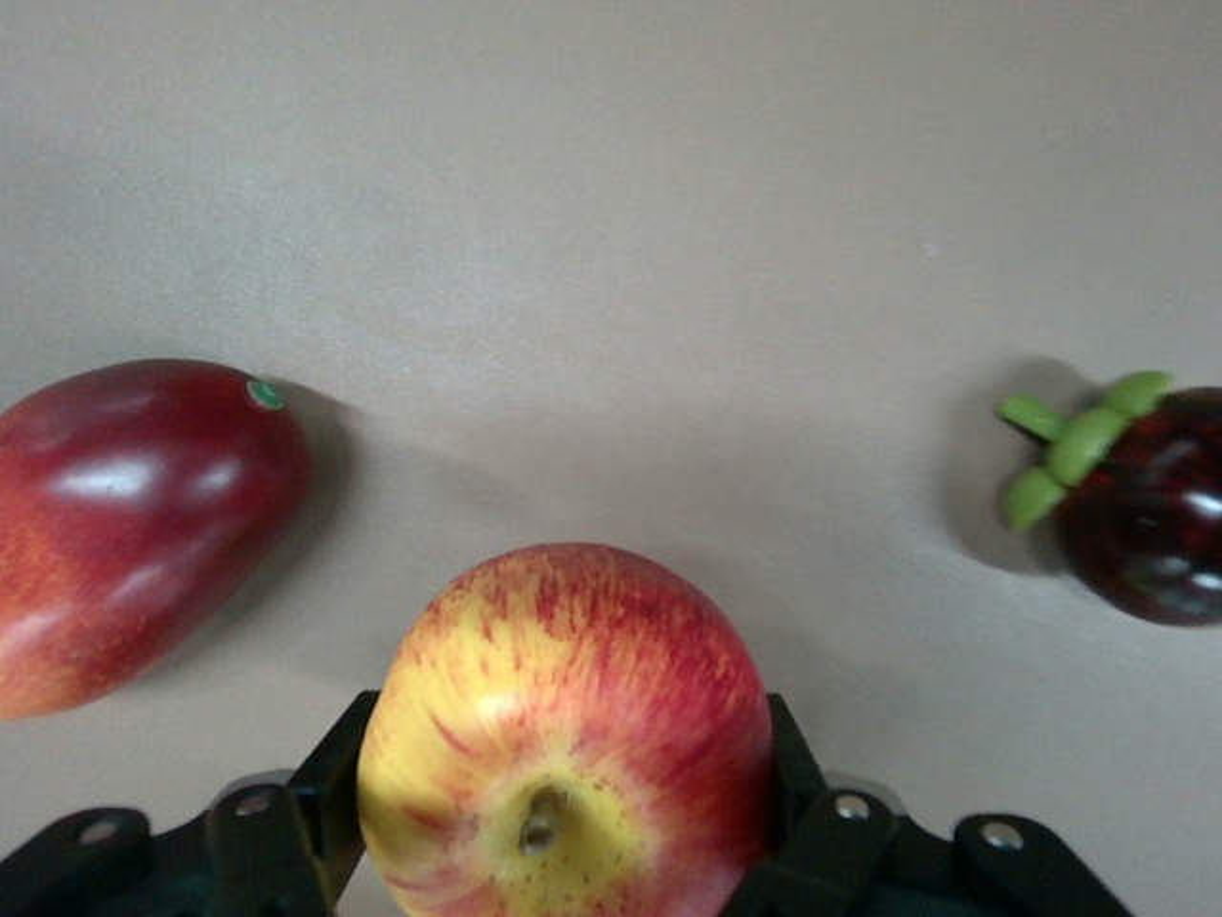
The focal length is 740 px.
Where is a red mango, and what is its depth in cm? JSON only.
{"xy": [134, 518], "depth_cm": 16.5}
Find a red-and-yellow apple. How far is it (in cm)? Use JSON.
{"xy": [575, 726], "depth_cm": 11.0}
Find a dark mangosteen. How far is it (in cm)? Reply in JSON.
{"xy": [1148, 503], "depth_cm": 17.8}
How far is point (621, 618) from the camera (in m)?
0.118
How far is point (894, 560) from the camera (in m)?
0.224
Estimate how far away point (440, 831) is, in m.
0.111
